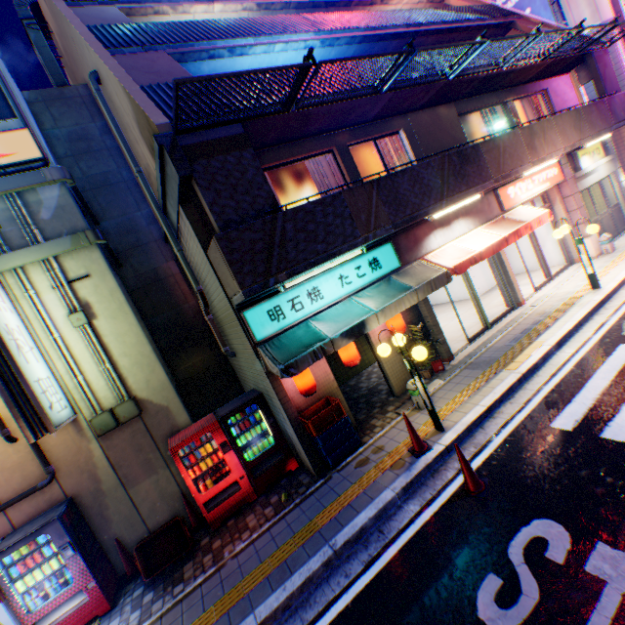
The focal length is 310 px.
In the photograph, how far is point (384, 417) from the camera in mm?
8102

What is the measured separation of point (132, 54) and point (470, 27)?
41.7 ft

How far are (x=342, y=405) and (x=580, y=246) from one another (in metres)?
12.1

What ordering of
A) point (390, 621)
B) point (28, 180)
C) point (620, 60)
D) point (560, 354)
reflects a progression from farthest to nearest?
point (620, 60)
point (560, 354)
point (28, 180)
point (390, 621)

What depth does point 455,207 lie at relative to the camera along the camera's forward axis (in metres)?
8.63

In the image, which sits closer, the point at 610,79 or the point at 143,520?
the point at 143,520

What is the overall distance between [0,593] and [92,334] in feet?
15.2

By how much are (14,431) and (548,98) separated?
20.4 m

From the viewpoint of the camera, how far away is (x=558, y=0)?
50.9 ft

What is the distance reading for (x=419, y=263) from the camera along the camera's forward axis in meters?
8.52

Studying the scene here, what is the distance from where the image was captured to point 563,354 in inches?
293

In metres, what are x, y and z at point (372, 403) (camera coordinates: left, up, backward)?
(-1.75, -2.67, -9.12)

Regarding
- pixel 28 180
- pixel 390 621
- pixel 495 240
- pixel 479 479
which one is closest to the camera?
pixel 390 621

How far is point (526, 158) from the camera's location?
943cm

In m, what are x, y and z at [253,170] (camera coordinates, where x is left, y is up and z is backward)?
(1.13, 2.72, -5.98)

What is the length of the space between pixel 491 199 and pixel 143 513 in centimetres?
1315

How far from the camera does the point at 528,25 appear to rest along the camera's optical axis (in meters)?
13.4

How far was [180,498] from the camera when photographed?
7.39 meters

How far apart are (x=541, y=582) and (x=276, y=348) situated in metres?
5.08

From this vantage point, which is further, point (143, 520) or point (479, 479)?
point (143, 520)

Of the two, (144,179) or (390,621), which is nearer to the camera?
(390,621)

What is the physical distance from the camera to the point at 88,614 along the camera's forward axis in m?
5.78

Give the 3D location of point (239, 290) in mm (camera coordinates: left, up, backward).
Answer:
(1313, 397, -5641)
